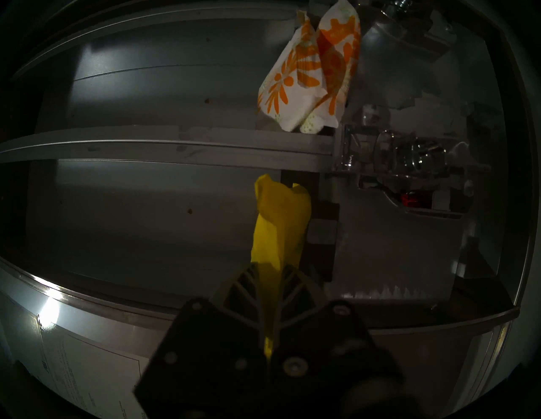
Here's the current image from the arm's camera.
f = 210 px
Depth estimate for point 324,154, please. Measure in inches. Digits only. 5.2
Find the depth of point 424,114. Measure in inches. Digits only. 4.4
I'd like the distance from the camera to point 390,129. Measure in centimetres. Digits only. 11.2
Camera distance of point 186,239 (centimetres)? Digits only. 21.9
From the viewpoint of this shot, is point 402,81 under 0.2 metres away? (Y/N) Y
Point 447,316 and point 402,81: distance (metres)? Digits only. 0.167
